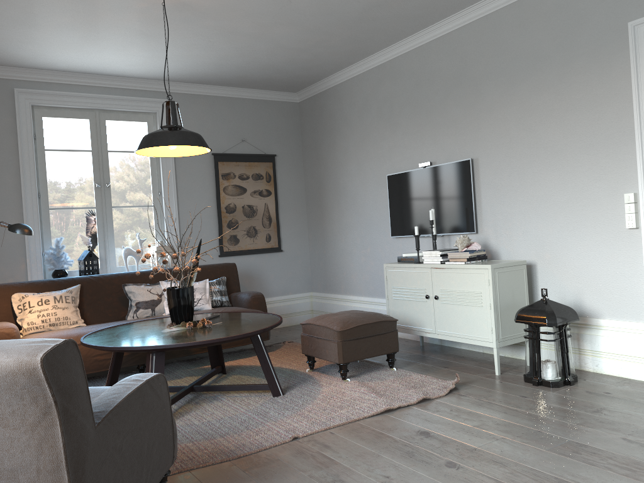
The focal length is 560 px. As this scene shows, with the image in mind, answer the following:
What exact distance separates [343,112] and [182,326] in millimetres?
3242

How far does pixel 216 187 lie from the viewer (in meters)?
6.08

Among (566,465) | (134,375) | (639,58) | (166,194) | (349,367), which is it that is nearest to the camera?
(134,375)

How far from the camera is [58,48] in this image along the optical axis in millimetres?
4630

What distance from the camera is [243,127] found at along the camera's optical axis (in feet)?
20.8

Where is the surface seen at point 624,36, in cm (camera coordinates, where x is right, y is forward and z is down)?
(188, 345, -125)

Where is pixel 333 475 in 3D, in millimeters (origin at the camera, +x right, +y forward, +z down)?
(47, 2407, 1027)

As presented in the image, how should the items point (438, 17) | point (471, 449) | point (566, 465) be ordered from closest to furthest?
point (566, 465)
point (471, 449)
point (438, 17)

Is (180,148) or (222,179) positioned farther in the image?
(222,179)

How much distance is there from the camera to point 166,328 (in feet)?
12.2

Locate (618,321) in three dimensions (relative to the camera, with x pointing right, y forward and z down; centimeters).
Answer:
(191, 359, 54)

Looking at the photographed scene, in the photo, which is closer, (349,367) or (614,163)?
(614,163)

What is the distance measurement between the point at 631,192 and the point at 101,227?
4.58 m

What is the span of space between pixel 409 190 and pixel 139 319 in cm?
262

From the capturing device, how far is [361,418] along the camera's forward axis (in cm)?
310

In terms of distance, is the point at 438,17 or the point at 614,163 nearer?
the point at 614,163

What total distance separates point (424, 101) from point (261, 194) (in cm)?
226

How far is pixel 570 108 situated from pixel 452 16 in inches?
52.3

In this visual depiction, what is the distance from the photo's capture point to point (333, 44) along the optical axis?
16.4ft

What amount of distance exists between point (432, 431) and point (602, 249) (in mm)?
1765

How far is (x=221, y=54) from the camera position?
5.07m

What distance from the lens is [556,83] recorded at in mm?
3862

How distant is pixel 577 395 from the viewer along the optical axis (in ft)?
10.7
